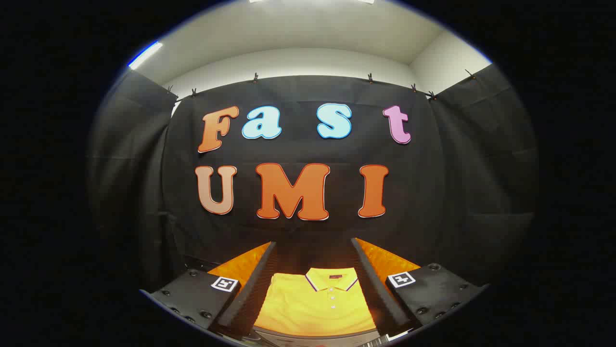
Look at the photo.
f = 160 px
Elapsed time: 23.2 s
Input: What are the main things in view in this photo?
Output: Yellow collared shirt, gripper fingers, decorative letters, black cloth, ceiling lights
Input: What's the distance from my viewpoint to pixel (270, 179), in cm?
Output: 79.5 cm
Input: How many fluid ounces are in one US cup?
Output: There are 8 US fluid ounces in one US cup.
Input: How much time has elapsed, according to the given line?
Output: 23.2 seconds
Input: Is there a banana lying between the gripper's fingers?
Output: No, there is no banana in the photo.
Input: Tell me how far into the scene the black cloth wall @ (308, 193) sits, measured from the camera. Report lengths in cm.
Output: 79.0 cm
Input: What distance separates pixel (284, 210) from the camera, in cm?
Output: 78.2 cm
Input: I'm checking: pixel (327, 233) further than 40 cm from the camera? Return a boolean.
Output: true
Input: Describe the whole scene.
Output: A fisheye view shows a gripper with two dark and orange fingers in front of a yellow collared shirt. Behind it, colorful cut-out letters are fixed to a black cloth backdrop. Pale walls and bright ceiling lights are visible above the cloth.
